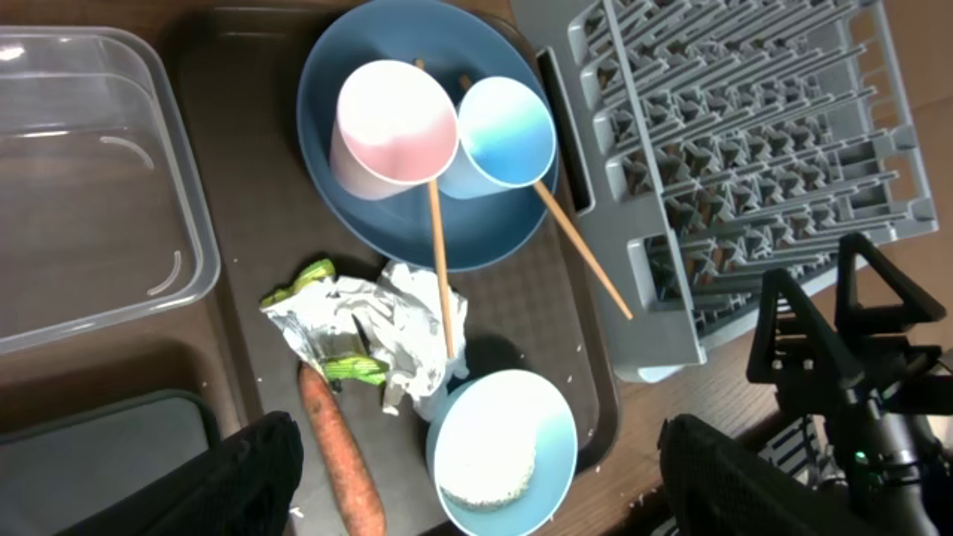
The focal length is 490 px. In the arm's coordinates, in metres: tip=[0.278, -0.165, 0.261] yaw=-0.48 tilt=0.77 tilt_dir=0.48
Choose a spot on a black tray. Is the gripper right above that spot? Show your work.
Black tray: at (236, 49)
Where the gripper would land: (286, 368)
Offset right in the image ≈ -0.049 m
Offset up in the image ≈ 0.218 m
Image right, in the arm's axes = (cos(yaw), sin(yaw)) = (cos(-0.48), sin(-0.48)) = (0.887, -0.462)
Image up, in the arm's axes = (-sin(yaw), cos(yaw)) = (0.462, 0.887)
Move = offset right × image right + offset up × image up = -0.049 × (0.887, -0.462) + 0.218 × (0.462, 0.887) = (0.057, 0.216) m
Goal = tip + move = (0.278, -0.165) + (0.057, 0.216) = (0.335, 0.051) m
Length of the move = √(0.057² + 0.216²) = 0.223 m
Lined up (within 0.02 m)? 0.223 ≥ 0.02, so no
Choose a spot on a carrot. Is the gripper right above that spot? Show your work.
Carrot: at (355, 492)
Where the gripper would land: (286, 368)
Offset right in the image ≈ 0.043 m
Offset up in the image ≈ -0.079 m
Image right, in the arm's axes = (cos(yaw), sin(yaw)) = (cos(-0.48), sin(-0.48)) = (0.887, -0.462)
Image up, in the arm's axes = (-sin(yaw), cos(yaw)) = (0.462, 0.887)
Move = offset right × image right + offset up × image up = 0.043 × (0.887, -0.462) + (-0.079) × (0.462, 0.887) = (0.002, -0.090) m
Goal = tip + move = (0.278, -0.165) + (0.002, -0.090) = (0.280, -0.255) m
Length of the move = √(0.002² + (-0.090)²) = 0.090 m
Lined up (within 0.02 m)? 0.090 ≥ 0.02, so no
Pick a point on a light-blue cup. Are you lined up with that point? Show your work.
Light-blue cup: at (504, 158)
Where the gripper would land: (286, 368)
Offset right in the image ≈ 0.138 m
Offset up in the image ≈ 0.157 m
Image right, in the arm's axes = (cos(yaw), sin(yaw)) = (cos(-0.48), sin(-0.48)) = (0.887, -0.462)
Image up, in the arm's axes = (-sin(yaw), cos(yaw)) = (0.462, 0.887)
Move = offset right × image right + offset up × image up = 0.138 × (0.887, -0.462) + 0.157 × (0.462, 0.887) = (0.195, 0.076) m
Goal = tip + move = (0.278, -0.165) + (0.195, 0.076) = (0.473, -0.089) m
Length of the move = √(0.195² + 0.076²) = 0.209 m
Lined up (within 0.02 m)? 0.209 ≥ 0.02, so no
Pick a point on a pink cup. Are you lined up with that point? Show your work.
Pink cup: at (395, 142)
Where the gripper would land: (286, 368)
Offset right in the image ≈ 0.049 m
Offset up in the image ≈ 0.148 m
Image right, in the arm's axes = (cos(yaw), sin(yaw)) = (cos(-0.48), sin(-0.48)) = (0.887, -0.462)
Image up, in the arm's axes = (-sin(yaw), cos(yaw)) = (0.462, 0.887)
Move = offset right × image right + offset up × image up = 0.049 × (0.887, -0.462) + 0.148 × (0.462, 0.887) = (0.112, 0.109) m
Goal = tip + move = (0.278, -0.165) + (0.112, 0.109) = (0.390, -0.056) m
Length of the move = √(0.112² + 0.109²) = 0.156 m
Lined up (within 0.02 m)? 0.156 ≥ 0.02, so no
